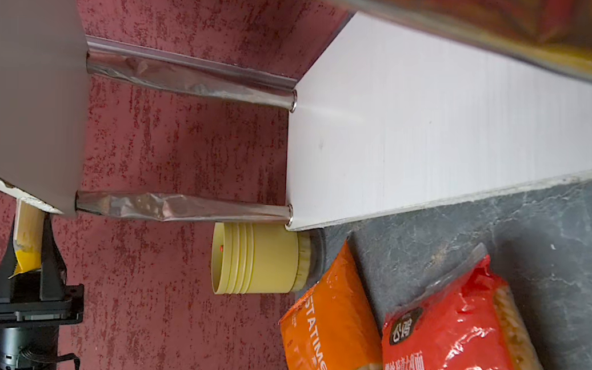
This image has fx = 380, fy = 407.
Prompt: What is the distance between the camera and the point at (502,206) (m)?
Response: 0.286

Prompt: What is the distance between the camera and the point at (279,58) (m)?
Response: 0.757

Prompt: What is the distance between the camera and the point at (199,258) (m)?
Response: 0.714

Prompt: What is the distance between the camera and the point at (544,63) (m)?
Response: 0.092

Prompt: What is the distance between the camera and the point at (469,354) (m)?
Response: 0.230

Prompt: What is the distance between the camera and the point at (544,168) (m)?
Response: 0.189

